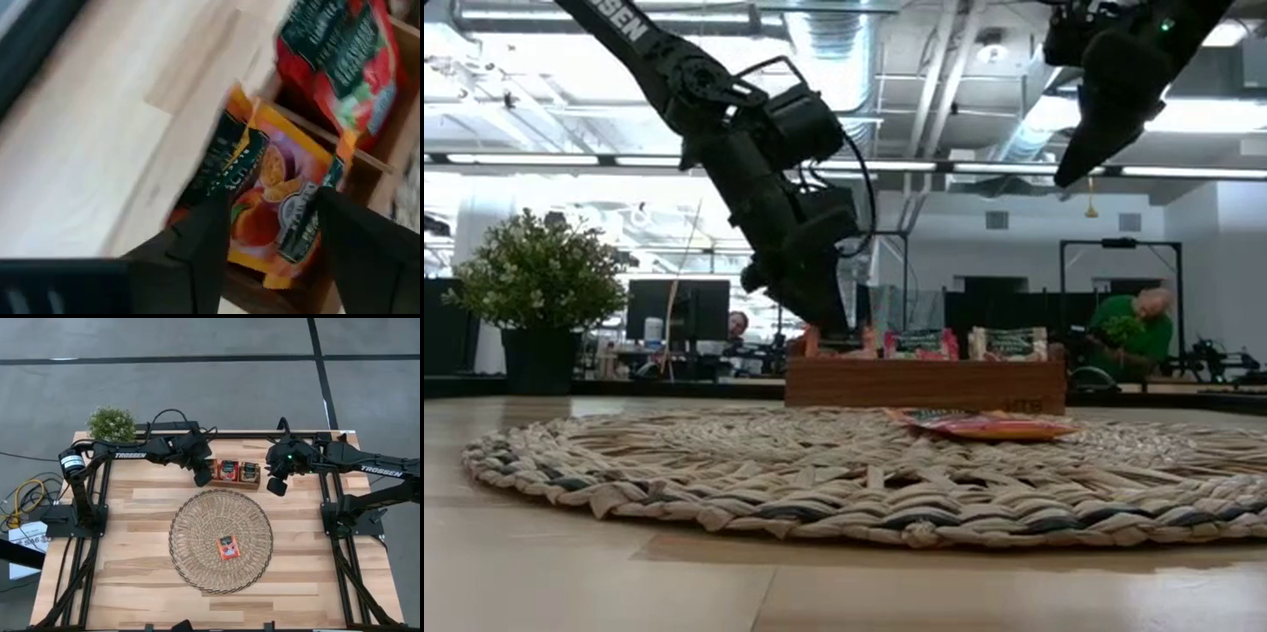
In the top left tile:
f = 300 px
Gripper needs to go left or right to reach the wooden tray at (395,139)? right
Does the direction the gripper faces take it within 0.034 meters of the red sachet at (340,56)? no
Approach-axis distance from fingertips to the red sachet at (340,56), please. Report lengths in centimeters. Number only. 4.5
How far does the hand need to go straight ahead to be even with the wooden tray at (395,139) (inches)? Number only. 1.9
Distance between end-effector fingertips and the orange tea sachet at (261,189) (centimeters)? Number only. 1.3
